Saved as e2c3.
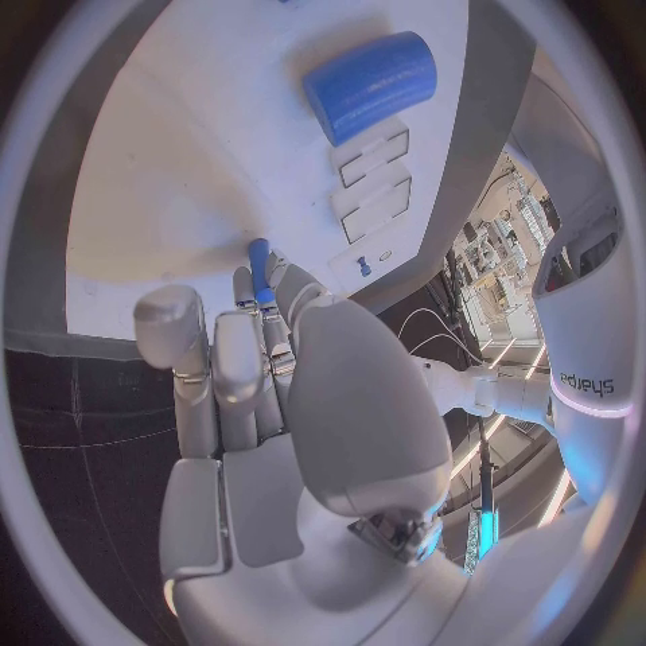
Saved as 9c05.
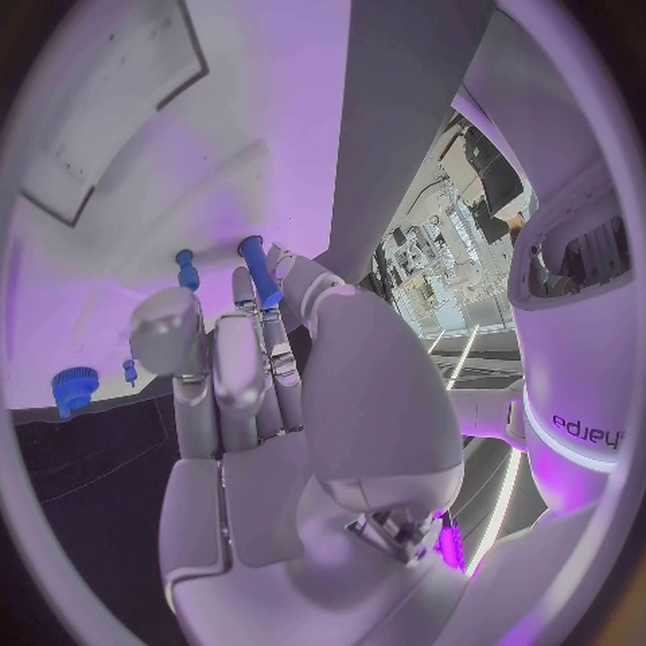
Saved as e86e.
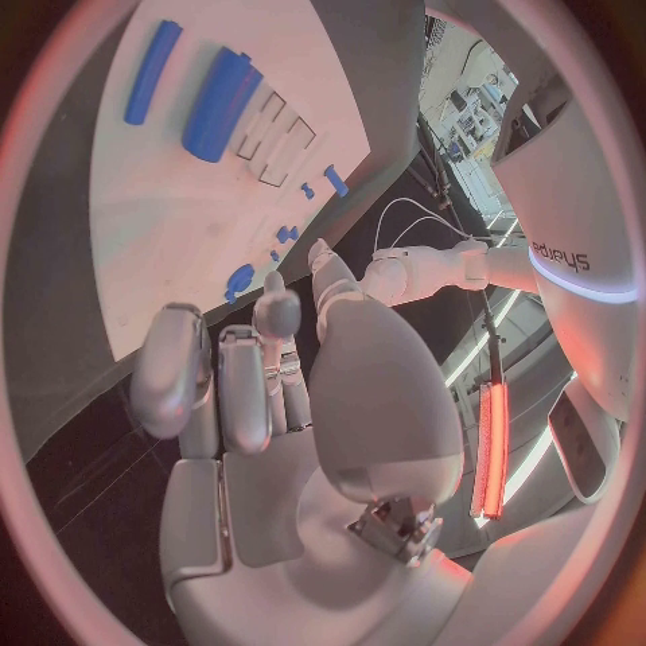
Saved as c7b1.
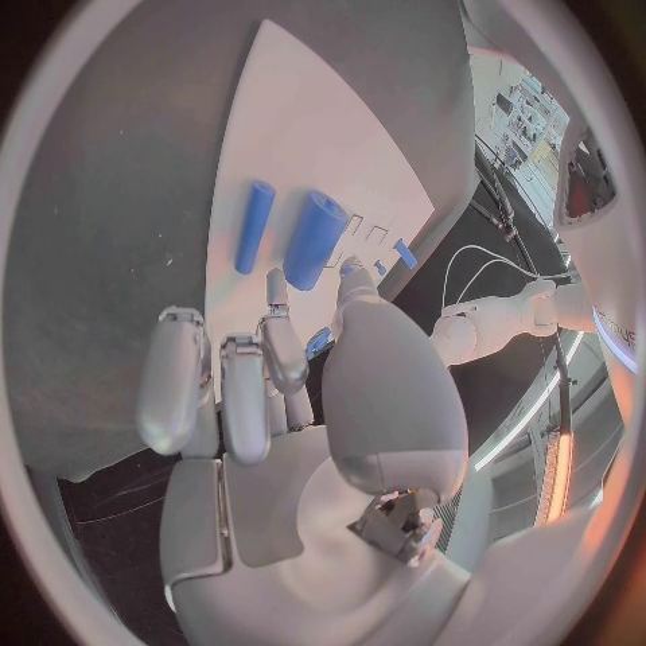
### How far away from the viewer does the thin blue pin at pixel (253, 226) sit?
Roughly 9.8 cm.

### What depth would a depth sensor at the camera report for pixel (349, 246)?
Roughly 18.3 cm from the viewpoint.

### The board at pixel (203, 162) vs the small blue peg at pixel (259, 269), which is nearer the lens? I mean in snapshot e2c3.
The board is closer.

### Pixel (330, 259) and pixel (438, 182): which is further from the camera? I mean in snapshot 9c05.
Pixel (438, 182), by depth.

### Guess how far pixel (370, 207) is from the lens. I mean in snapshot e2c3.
Somewhere near 13.7 cm.

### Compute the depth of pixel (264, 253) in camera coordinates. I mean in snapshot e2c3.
The camera is 12.9 cm from pixel (264, 253).

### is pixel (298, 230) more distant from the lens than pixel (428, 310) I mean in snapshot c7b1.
no

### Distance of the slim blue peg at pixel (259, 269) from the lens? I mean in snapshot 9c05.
Somewhere near 12.3 cm.

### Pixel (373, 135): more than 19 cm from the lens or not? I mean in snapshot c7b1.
no

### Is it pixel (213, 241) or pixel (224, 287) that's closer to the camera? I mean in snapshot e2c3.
Pixel (213, 241) is in front.

